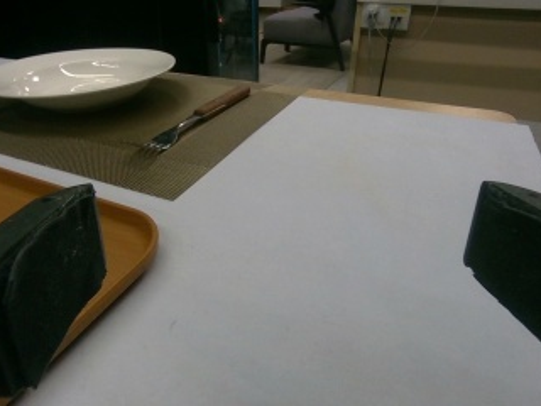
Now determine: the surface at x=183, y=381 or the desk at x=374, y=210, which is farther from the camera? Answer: desk at x=374, y=210
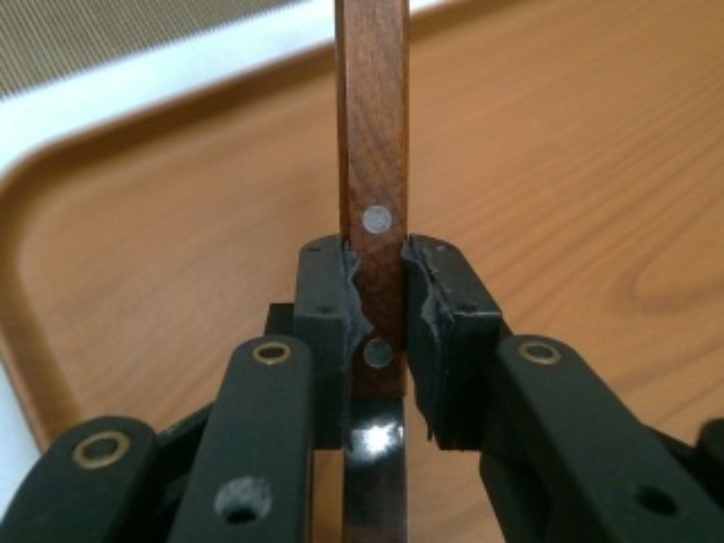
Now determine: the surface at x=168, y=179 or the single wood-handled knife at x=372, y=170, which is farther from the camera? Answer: surface at x=168, y=179
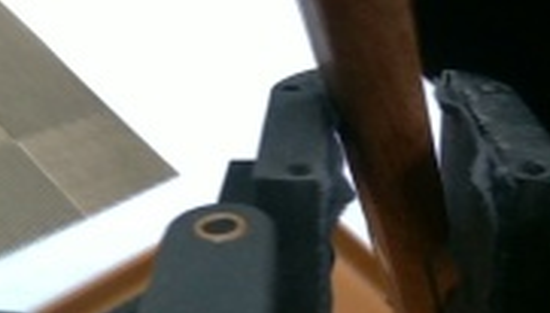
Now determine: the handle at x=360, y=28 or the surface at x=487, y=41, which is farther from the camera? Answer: surface at x=487, y=41
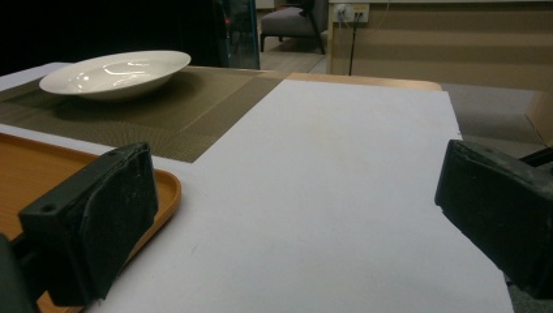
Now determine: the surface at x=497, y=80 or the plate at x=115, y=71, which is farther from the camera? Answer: surface at x=497, y=80
